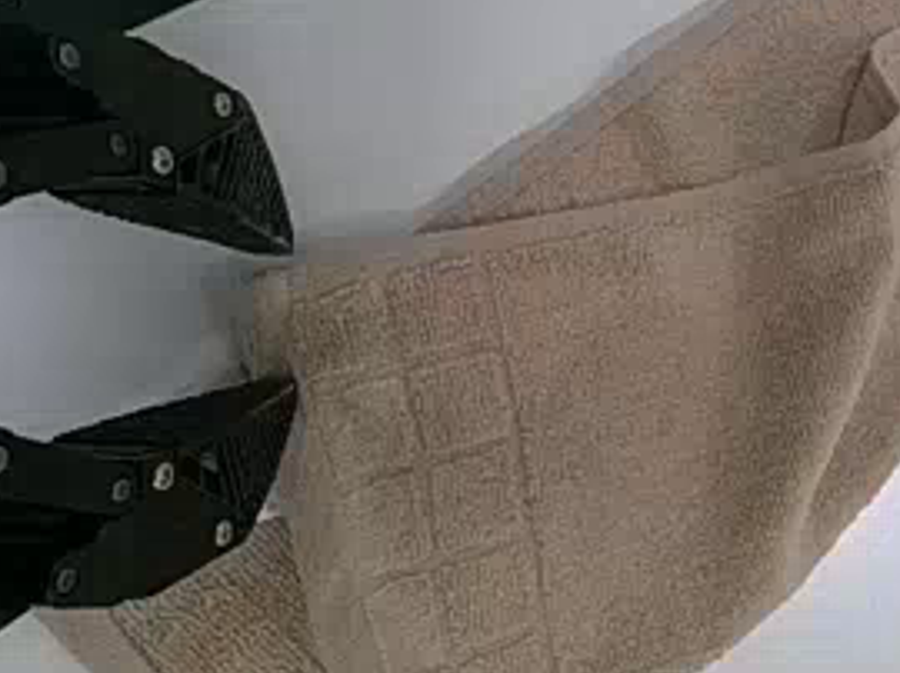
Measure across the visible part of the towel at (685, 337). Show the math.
True size ~ 18.4 cm
Edges: (553, 126), (822, 555)
Size in pixels = sqrt((822 - 553)**2 + (555 - 126)**2) = 506 px
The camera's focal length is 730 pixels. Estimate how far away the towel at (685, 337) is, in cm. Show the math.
Distance from the camera = focal length * true size / size in pixels = 730 * 18.4 / 506 = 26.5 cm
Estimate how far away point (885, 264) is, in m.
0.254
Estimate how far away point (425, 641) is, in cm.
21.4
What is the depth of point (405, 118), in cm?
22.1
